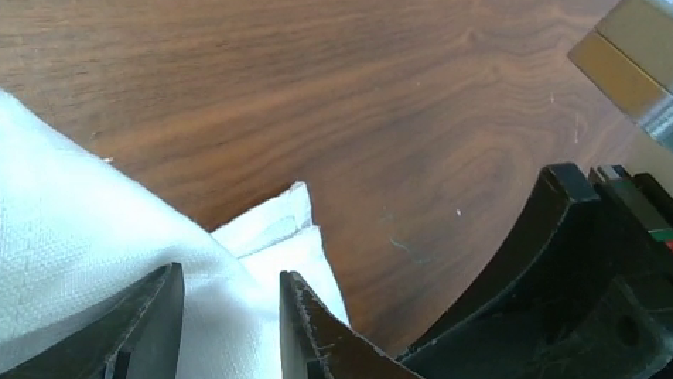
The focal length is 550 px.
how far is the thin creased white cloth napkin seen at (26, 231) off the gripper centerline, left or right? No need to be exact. Left: 4 cm
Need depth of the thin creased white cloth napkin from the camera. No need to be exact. 12 cm
